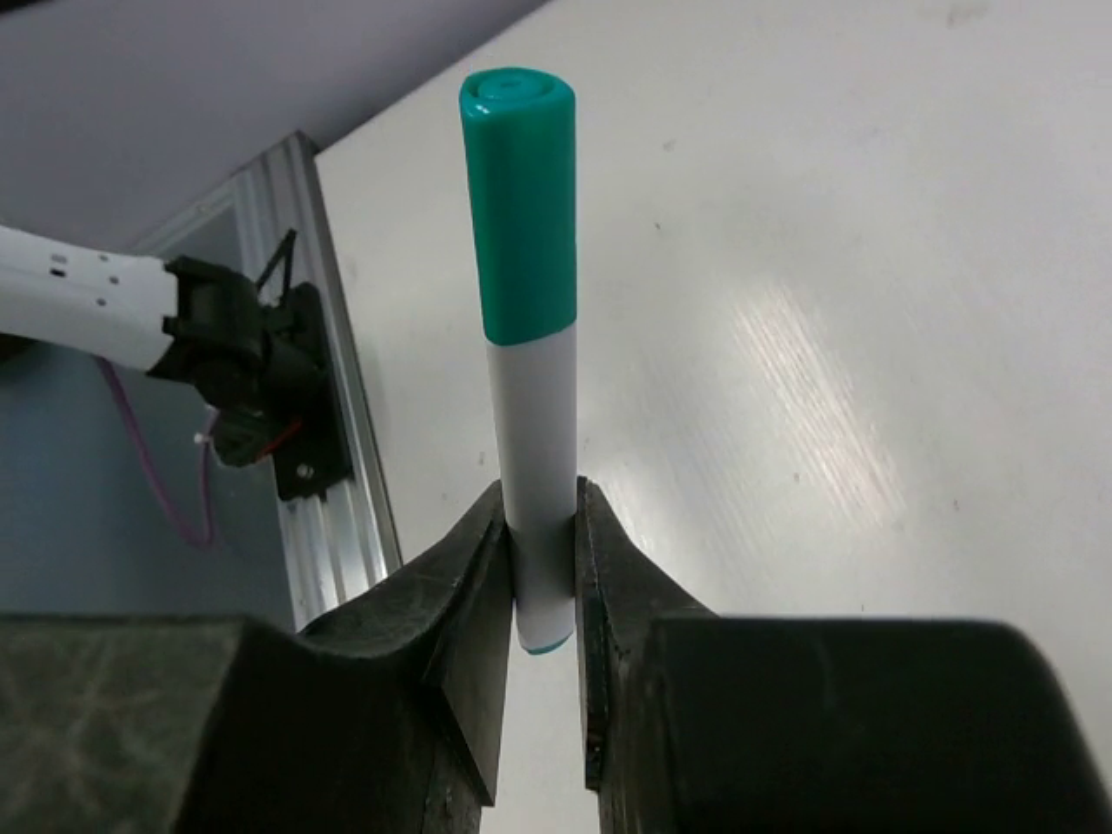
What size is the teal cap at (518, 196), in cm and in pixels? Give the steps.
Physical size ≈ 3.7 cm
Edges: (517, 68), (520, 342)
Apparent size = √((520 − 517)² + (342 − 68)²) = 274 px
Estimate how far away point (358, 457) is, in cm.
54.6
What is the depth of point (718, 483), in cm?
43.8
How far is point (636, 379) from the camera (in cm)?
48.3
